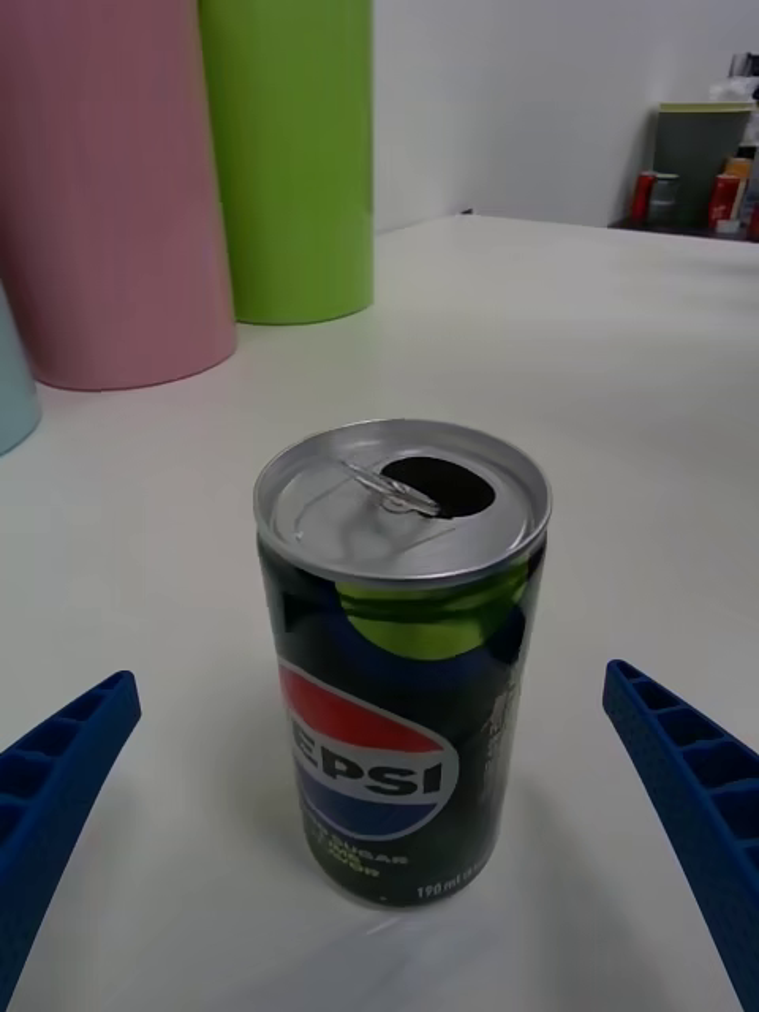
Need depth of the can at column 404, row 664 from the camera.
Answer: 3.9 in.
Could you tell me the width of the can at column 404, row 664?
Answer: 1.8 in.
